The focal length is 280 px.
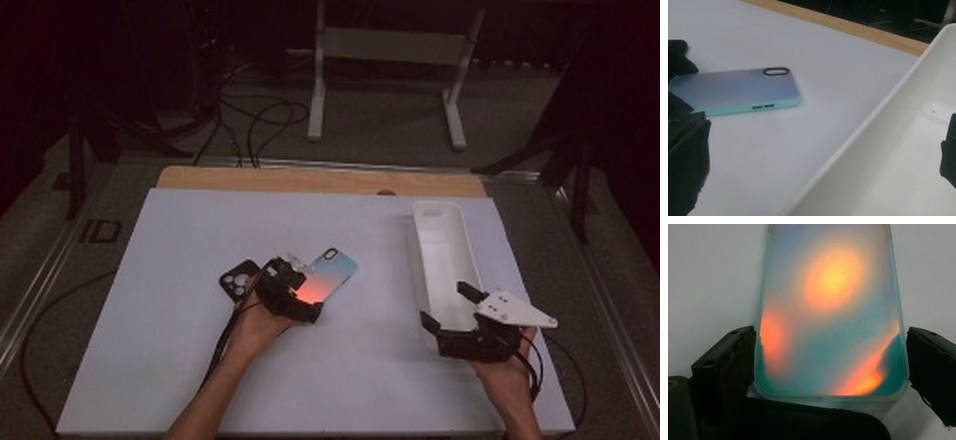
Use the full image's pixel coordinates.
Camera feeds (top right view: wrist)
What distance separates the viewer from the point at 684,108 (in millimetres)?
261

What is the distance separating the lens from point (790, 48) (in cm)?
41.7

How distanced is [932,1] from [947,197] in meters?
1.651

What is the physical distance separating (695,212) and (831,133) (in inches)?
5.58

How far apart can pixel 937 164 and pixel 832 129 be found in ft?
0.330

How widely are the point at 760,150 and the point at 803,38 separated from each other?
0.785 feet

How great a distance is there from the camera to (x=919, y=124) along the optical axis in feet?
0.959

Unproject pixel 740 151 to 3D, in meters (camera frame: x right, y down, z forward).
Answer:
(-0.067, 0.041, 0.255)

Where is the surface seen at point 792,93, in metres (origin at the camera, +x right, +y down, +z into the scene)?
(-0.022, -0.016, 0.317)

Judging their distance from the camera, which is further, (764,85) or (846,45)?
(846,45)

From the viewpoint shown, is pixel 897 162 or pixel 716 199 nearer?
pixel 716 199

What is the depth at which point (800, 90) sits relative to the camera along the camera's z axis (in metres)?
0.336

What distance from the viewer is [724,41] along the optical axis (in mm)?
424

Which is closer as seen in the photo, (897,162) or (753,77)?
(897,162)

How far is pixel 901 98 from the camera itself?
0.661 feet

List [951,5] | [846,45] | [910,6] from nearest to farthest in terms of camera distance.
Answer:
[846,45] < [951,5] < [910,6]

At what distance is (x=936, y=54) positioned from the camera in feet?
0.831

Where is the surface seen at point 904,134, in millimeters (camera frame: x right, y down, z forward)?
(89, 26, 275)

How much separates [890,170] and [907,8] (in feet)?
5.582

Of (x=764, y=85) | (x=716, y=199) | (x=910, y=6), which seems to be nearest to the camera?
(x=716, y=199)

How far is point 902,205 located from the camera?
0.723ft

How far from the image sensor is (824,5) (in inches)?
63.21

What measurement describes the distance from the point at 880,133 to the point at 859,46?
0.877ft
